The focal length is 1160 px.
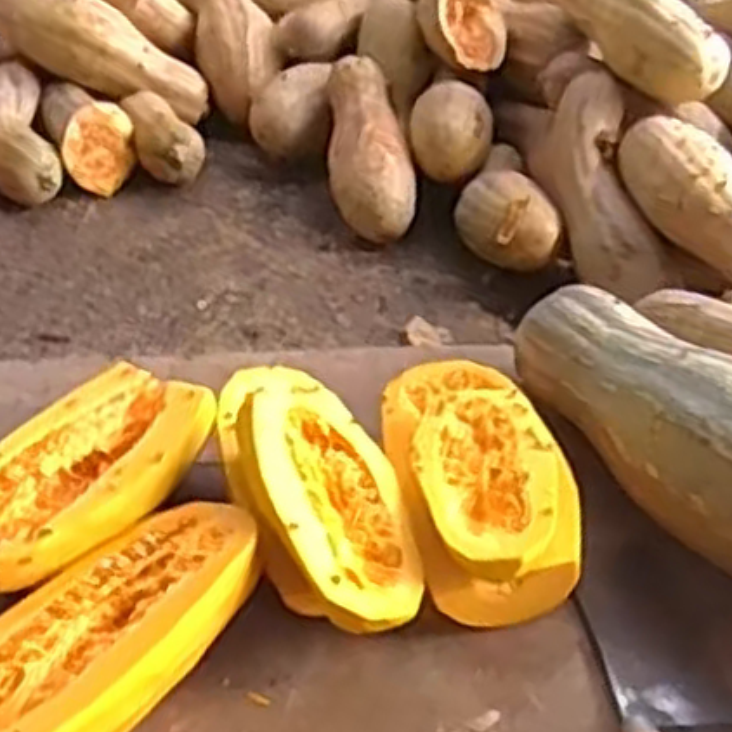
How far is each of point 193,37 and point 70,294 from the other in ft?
2.115

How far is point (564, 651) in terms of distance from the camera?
2.446ft

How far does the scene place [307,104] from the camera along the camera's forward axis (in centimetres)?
192.1

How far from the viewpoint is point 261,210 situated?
1832 millimetres

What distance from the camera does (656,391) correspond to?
812 millimetres

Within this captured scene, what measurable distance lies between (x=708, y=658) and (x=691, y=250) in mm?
825

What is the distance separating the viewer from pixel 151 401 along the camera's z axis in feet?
2.791

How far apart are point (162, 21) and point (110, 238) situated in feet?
1.604

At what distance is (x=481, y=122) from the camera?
1781 mm

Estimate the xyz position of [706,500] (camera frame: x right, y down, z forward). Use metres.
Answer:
(0.228, 0.090, 0.759)

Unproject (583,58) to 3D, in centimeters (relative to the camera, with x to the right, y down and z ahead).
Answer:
(33.6, -47.0, 180.2)

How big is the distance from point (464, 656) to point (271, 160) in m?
1.305

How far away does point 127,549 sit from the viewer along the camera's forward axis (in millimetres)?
743

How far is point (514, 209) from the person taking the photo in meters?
1.598

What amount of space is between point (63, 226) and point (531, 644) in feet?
3.979

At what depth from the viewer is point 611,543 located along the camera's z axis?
0.811m

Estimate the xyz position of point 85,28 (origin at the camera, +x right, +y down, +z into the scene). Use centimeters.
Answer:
(-43.9, -52.9, 191.8)

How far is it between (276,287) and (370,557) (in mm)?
958
